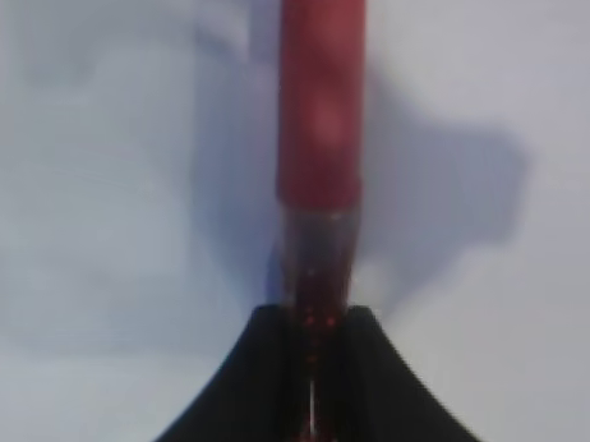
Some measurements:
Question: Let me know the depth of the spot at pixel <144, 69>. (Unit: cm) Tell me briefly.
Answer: Approximately 10.7 centimeters.

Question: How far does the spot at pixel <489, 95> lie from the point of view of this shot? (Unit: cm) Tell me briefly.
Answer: It's roughly 11.3 centimeters from the lens.

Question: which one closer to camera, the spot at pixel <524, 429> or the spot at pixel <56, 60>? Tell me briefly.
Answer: The spot at pixel <56, 60> is in front.

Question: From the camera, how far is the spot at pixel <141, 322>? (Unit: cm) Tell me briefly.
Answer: That's 13.1 centimeters.

